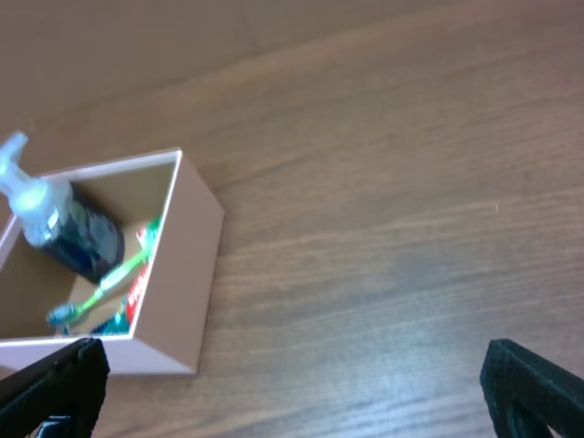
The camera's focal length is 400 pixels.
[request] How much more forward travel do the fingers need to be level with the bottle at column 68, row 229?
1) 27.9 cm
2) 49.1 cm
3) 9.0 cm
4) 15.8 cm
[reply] 1) 27.9 cm
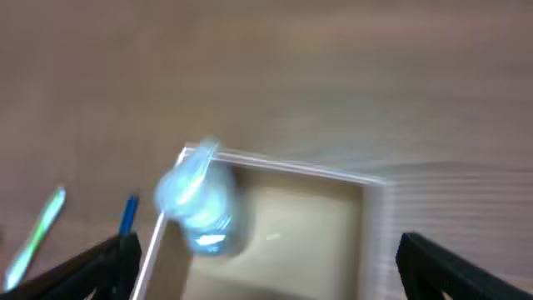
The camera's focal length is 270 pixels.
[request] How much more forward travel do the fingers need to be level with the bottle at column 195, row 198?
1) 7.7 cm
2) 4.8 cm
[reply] 1) 7.7 cm
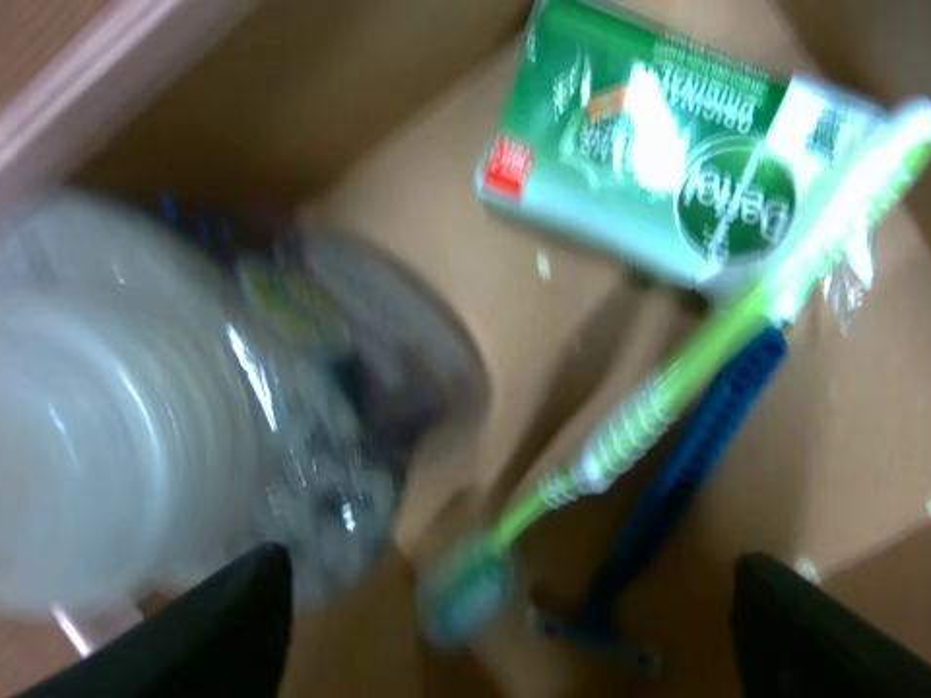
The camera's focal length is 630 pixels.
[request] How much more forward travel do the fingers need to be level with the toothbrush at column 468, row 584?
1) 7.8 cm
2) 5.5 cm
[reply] 1) 7.8 cm
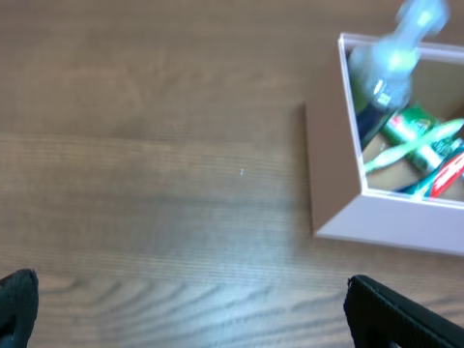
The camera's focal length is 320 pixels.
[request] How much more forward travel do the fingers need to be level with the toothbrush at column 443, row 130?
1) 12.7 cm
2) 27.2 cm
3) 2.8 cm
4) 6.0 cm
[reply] 2) 27.2 cm
